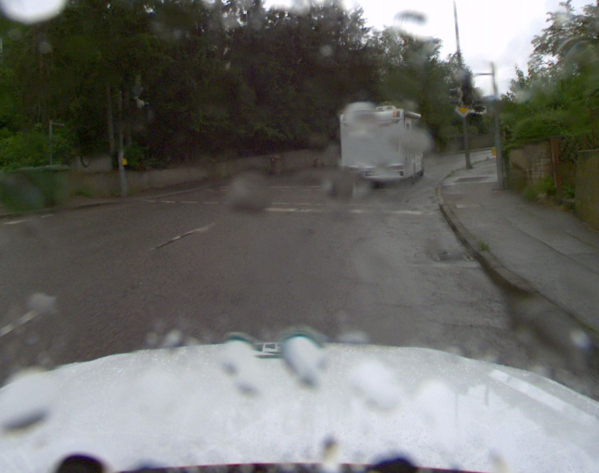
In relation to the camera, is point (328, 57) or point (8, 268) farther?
point (328, 57)

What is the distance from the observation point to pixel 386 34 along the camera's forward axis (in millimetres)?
50167

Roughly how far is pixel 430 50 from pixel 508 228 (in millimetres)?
43785

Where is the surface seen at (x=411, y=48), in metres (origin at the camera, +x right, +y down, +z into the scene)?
(11.08, -18.64, 51.31)

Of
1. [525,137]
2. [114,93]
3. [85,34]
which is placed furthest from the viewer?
[114,93]

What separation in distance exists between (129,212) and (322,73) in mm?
21763

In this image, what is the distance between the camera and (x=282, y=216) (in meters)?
11.7

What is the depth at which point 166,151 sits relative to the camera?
69.5 ft

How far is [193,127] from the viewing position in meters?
21.1

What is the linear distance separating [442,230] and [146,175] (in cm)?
1343

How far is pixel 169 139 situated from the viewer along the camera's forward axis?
70.1 ft

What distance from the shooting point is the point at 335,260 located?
7.31 m

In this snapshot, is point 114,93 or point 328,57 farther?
point 328,57

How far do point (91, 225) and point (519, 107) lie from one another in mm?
13085

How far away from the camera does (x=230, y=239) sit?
8868 millimetres

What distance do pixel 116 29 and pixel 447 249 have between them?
13937 millimetres

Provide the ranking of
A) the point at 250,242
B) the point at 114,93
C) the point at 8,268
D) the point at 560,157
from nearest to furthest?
1. the point at 8,268
2. the point at 250,242
3. the point at 560,157
4. the point at 114,93

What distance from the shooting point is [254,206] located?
13477 mm

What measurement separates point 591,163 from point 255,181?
1629 centimetres

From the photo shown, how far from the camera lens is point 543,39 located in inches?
2447

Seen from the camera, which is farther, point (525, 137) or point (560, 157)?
point (525, 137)

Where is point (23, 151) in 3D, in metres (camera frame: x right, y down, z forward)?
(-7.90, -2.36, 14.40)

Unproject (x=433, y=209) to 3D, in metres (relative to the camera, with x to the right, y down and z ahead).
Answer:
(3.03, -0.66, 12.49)
